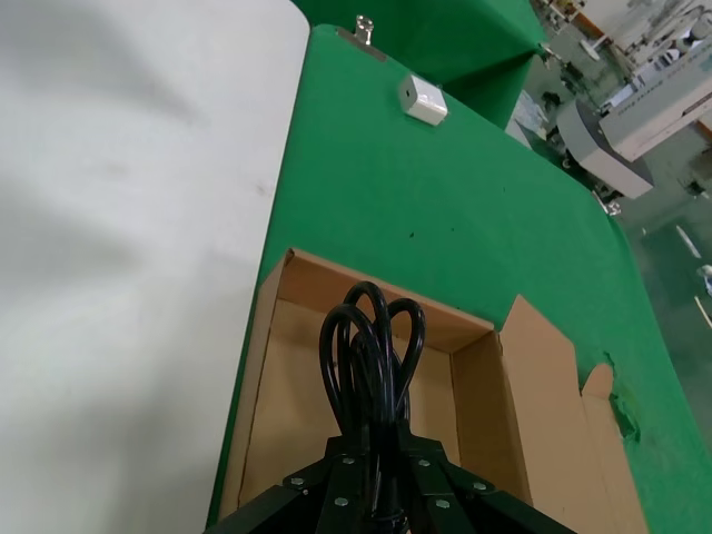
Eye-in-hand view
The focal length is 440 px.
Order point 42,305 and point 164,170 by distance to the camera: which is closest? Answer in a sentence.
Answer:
I'd say point 42,305.
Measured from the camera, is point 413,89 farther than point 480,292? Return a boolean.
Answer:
True
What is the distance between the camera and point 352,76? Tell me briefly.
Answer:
Approximately 0.506 metres.
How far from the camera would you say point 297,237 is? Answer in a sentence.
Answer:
The camera is 0.341 metres from point 297,237.
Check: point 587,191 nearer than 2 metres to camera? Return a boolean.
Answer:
True
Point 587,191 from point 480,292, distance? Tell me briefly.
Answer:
0.444 metres or so.
